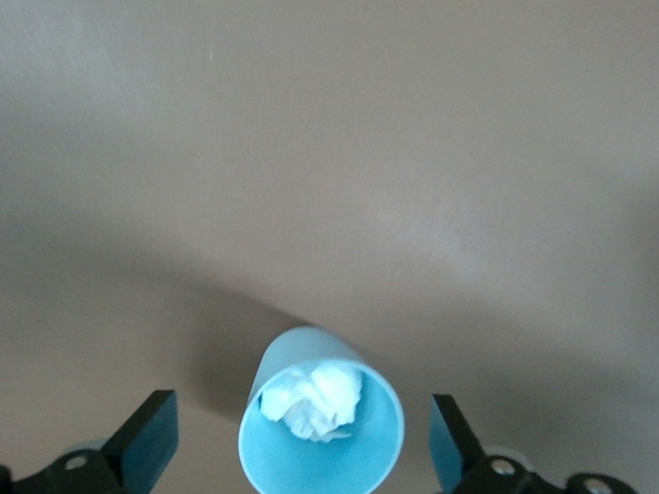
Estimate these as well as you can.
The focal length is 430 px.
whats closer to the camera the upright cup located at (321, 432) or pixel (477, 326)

the upright cup located at (321, 432)

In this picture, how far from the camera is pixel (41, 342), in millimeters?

about 245 millimetres

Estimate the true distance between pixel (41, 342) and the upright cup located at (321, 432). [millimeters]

about 169 millimetres

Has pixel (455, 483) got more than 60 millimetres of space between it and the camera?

yes

